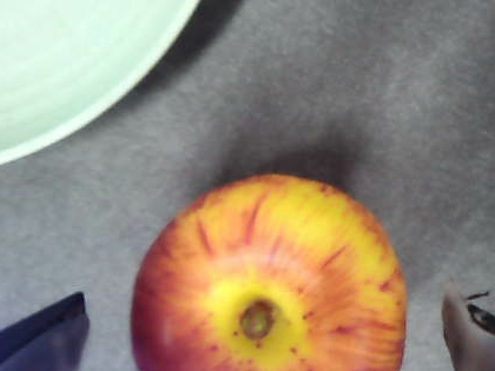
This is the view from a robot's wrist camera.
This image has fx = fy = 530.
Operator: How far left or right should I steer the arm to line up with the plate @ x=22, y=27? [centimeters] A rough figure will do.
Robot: 8cm left.
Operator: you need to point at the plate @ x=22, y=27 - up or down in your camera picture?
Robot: Up.
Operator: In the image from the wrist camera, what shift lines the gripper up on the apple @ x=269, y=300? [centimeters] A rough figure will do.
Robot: 0cm left; 1cm up.
